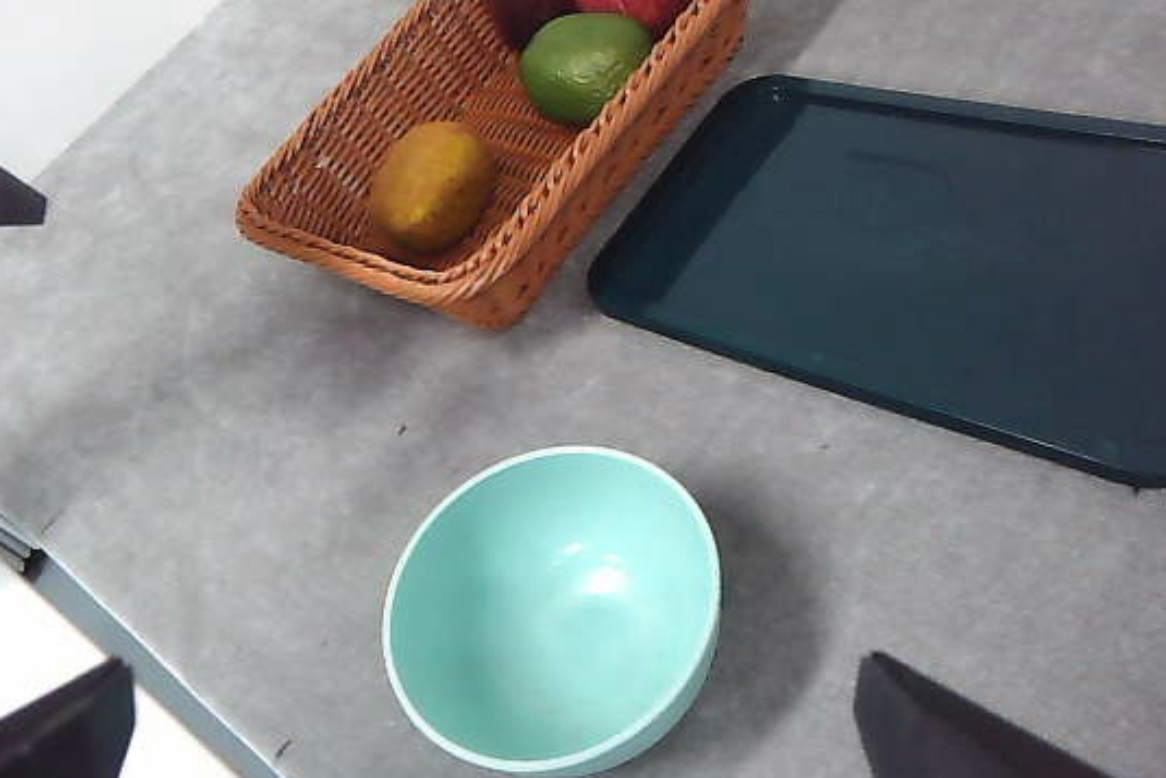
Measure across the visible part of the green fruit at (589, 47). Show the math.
Physical size ≈ 6.1 cm
Edges: (537, 105), (621, 14)
Size in pixels = √((621 − 537)² + (105 − 14)²) = 124 px
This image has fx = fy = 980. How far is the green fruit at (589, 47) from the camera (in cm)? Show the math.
Distance = focal length × physical size / size in pixels = 980 × 6.1 / 124 = 48.2 cm
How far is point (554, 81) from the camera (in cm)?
50.6
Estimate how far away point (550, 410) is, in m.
0.451
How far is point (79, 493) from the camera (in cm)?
54.2
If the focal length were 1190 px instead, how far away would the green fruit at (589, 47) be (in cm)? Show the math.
Distance = focal length × physical size / size in pixels = 1190 × 6.1 / 124 = 58.5 cm
